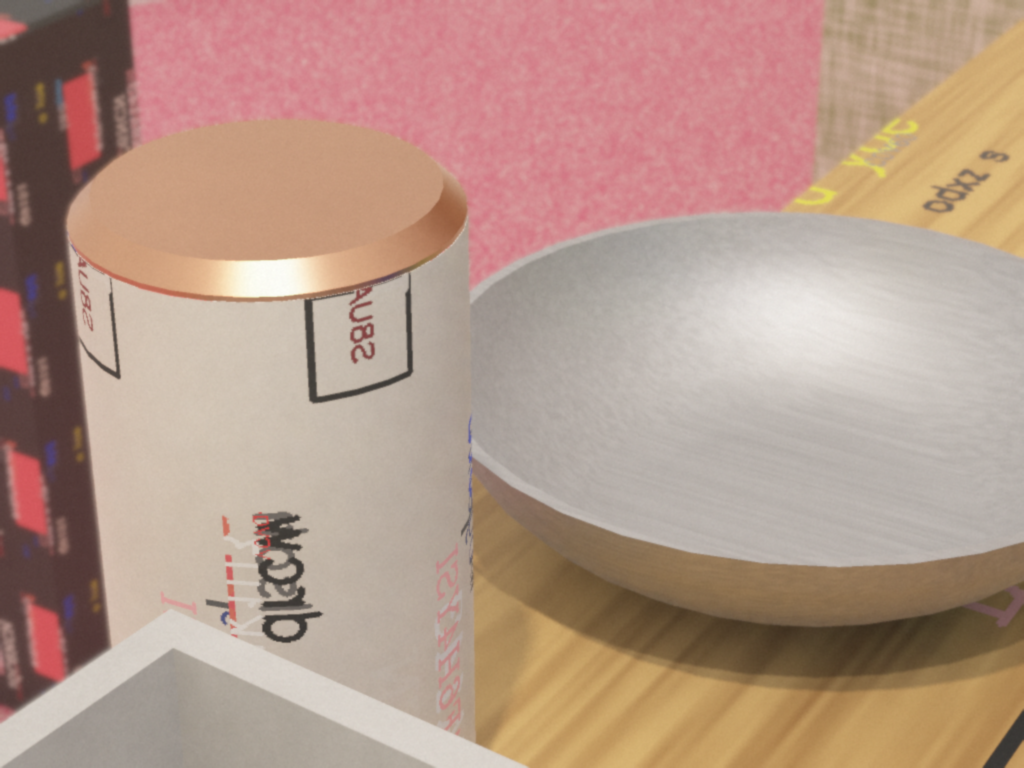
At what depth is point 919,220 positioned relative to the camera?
651mm

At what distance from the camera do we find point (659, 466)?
1.714 ft

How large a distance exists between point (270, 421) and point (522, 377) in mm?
175

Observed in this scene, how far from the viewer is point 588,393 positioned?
536 mm

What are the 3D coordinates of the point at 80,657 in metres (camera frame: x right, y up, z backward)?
(-0.340, -0.215, -1.779)

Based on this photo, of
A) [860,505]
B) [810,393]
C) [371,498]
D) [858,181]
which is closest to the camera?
[371,498]

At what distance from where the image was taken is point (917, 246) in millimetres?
550

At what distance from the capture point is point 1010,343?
53.3 cm

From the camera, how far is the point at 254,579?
14.55 inches

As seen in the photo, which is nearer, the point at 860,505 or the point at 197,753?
the point at 197,753

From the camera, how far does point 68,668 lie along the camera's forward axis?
1769 mm

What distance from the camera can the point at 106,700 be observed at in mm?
327

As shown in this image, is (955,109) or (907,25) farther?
(907,25)

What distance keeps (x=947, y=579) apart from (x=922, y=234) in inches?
5.60

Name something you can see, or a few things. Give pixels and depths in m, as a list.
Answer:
- bowl (761,413): 0.544 m

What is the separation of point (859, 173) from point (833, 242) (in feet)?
0.426

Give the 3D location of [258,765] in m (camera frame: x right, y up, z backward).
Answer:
(-0.038, -0.057, -0.336)

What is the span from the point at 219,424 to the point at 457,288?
0.045 metres
